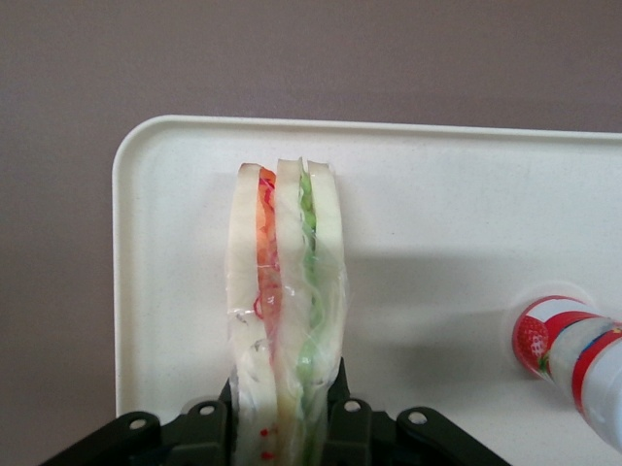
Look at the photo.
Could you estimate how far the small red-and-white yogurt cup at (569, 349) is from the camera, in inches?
7.0 inches.

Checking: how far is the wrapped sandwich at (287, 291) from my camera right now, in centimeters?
15.1 centimeters.

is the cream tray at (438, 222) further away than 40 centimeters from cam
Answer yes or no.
No.

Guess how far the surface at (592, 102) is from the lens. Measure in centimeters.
21.2 centimeters.

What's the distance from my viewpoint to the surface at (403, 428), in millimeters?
104 millimeters.

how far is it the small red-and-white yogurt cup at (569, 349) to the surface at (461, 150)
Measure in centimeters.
11.4 centimeters.

